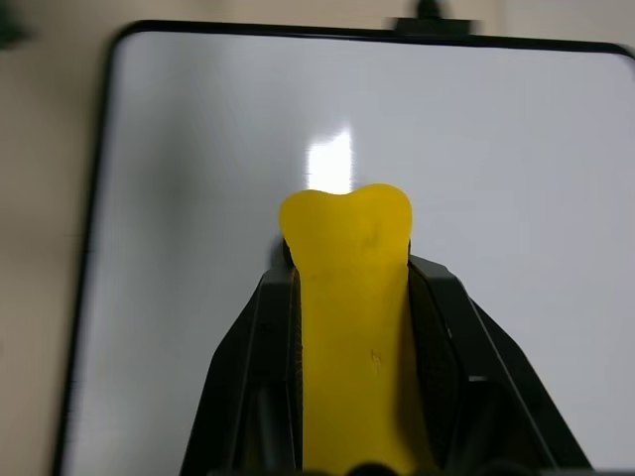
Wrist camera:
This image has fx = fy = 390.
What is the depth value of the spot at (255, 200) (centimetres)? Looks like 11.7cm.
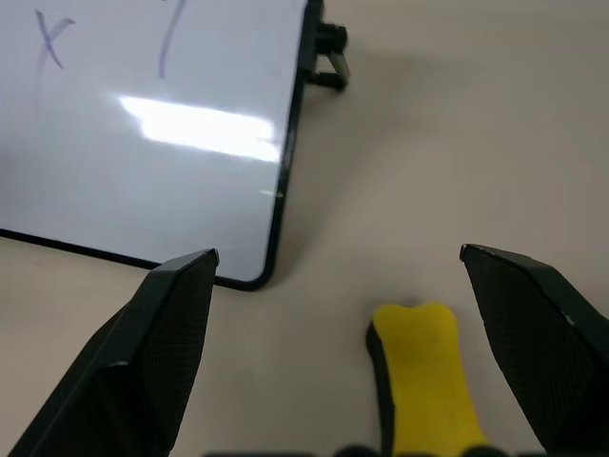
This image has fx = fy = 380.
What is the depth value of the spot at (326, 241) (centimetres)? Looks like 20.0cm.
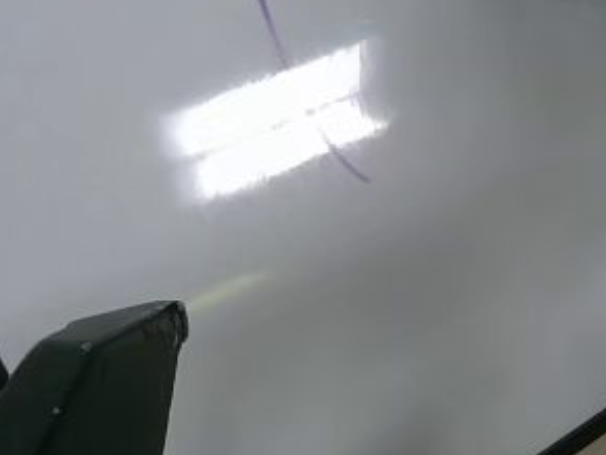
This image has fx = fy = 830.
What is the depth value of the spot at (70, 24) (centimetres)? Looks like 15.4cm.
